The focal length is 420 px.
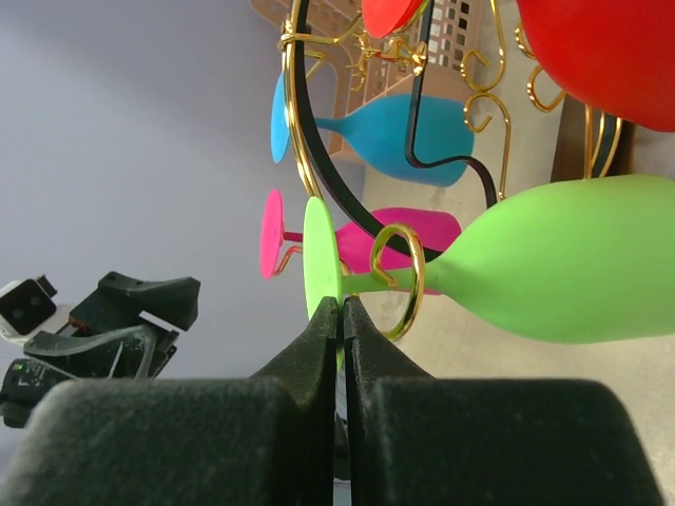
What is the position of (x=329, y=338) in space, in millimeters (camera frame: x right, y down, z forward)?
(-4, 20, 101)

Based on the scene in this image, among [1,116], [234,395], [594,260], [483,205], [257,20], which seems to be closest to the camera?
[234,395]

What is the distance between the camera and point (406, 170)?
371 mm

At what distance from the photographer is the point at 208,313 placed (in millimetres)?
813

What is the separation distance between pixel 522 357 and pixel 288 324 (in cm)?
54.2

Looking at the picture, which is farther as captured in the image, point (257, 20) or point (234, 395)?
point (257, 20)

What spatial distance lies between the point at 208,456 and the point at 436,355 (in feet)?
1.844

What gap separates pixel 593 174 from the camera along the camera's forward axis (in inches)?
12.97

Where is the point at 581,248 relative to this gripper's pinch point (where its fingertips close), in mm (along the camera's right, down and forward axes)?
(97, -20, 17)

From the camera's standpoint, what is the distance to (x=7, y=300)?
1.213 ft

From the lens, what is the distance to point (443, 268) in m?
0.182

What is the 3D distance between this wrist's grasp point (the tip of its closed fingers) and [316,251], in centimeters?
2.8

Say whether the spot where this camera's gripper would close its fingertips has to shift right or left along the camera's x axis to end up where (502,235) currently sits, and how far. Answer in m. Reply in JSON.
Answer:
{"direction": "right", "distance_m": 0.068}

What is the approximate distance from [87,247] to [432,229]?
25.44 inches

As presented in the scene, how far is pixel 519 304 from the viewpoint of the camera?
6.82 inches

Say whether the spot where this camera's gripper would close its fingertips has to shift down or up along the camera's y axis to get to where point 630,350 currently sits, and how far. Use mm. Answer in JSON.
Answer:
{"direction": "down", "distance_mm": 56}

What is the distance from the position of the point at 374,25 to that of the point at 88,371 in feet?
1.136

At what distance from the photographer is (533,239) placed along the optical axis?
0.170 meters

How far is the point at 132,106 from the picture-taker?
73.8cm

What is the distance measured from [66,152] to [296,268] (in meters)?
0.461

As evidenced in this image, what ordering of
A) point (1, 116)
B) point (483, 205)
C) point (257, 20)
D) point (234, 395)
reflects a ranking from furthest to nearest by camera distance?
1. point (257, 20)
2. point (1, 116)
3. point (483, 205)
4. point (234, 395)

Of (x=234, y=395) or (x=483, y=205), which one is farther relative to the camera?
(x=483, y=205)

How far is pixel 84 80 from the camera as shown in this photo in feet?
2.327

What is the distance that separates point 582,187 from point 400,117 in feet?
0.649

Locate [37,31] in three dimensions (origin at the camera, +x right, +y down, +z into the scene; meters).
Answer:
(-0.510, -0.378, 0.680)

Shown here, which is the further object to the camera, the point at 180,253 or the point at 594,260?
the point at 180,253

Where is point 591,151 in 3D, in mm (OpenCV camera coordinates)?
(205, -89, 341)
